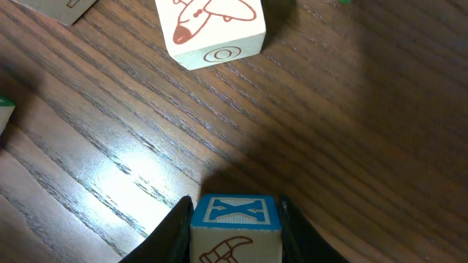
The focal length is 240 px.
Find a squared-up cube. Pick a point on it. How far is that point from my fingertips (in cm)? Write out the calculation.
Where the fingertips would meet: at (231, 217), depth ≈ 9.5 cm
Squared-up cube: at (235, 223), depth ≈ 7.9 cm
Ahead = object depth - fingertip depth = 7.9 - 9.5 = -1.6 cm
Right of the fingertips ≈ 0.1 cm
Down from the fingertips ≈ -0.4 cm
Straight-line distance = √(ahead² + right² + down²) = √((-1.6)² + 0.1² + (-0.4)²) = 1.7 cm
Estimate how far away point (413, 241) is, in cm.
10.2
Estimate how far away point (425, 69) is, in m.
0.10
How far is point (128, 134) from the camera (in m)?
0.10
